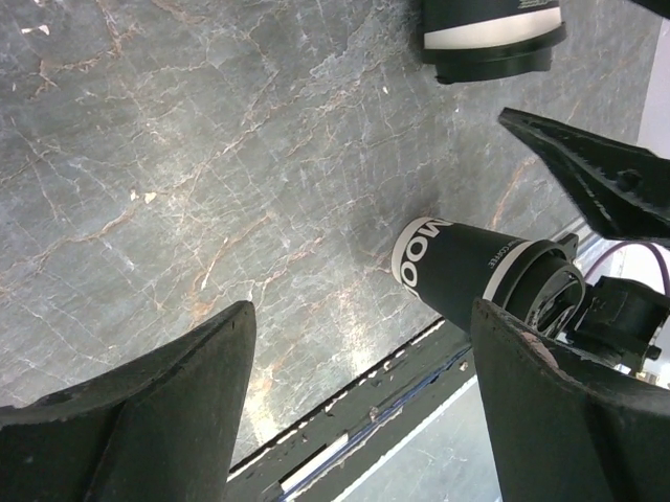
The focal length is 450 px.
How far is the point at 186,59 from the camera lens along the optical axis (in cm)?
22.0

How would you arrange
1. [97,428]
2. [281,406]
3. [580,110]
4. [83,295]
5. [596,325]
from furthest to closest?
1. [580,110]
2. [596,325]
3. [281,406]
4. [83,295]
5. [97,428]

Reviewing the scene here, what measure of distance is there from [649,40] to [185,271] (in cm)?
59.7

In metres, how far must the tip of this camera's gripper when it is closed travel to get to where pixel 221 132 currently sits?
0.141

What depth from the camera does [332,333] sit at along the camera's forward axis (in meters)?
0.347

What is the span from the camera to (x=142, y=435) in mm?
76

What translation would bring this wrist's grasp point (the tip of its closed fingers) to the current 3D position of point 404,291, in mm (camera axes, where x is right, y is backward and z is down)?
(51, -236, 15)

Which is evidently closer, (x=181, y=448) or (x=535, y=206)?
(x=181, y=448)

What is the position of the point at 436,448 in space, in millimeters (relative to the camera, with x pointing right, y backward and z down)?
(119, -519, 231)

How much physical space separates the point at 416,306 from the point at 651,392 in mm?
334

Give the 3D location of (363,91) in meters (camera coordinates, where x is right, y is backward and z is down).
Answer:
(0.019, -0.288, -0.102)

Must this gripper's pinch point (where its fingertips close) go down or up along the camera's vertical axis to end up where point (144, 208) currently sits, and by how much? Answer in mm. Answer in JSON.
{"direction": "up", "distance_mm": 40}

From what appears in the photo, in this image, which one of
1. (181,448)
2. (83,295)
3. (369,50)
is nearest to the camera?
(181,448)

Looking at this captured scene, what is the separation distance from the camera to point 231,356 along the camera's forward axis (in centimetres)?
12.3

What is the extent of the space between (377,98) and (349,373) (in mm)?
218

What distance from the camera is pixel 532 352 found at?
0.094 meters

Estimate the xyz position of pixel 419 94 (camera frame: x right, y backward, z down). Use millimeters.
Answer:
(60, -318, -111)

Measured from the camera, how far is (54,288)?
0.219 metres

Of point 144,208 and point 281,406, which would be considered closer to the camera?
point 144,208

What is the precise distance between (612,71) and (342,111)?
389mm

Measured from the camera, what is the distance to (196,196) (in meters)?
0.246

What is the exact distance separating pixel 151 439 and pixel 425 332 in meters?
0.373

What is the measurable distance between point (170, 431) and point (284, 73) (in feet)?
0.693

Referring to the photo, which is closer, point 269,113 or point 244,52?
point 244,52

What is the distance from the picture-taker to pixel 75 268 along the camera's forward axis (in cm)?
22.2

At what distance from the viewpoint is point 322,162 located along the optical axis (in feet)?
0.943

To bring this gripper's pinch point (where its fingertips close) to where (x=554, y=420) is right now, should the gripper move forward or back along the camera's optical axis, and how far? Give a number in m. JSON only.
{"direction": "back", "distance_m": 0.069}
